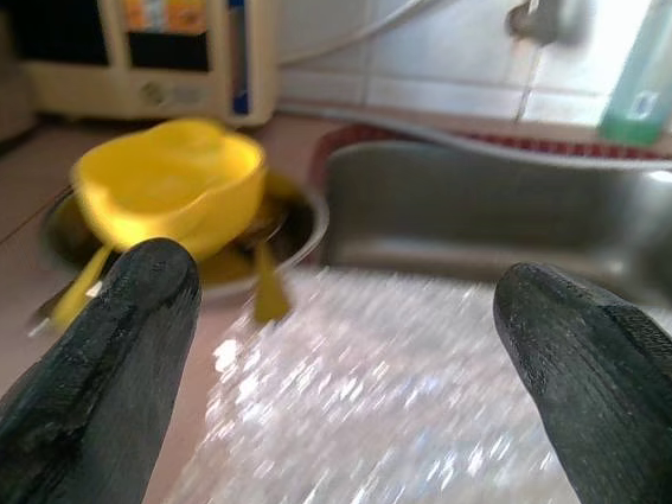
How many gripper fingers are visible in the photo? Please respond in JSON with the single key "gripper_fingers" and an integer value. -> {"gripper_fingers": 2}
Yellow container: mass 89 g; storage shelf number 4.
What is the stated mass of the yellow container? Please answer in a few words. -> 89 g
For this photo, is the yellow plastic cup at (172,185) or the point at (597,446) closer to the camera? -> Closer: the point at (597,446)
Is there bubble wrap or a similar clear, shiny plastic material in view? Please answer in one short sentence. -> Yes, a clear, shiny plastic material is in view.
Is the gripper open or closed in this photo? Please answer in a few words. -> The gripper is open.
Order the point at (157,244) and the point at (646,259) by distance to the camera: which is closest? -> It looks like the point at (157,244) is nearer.
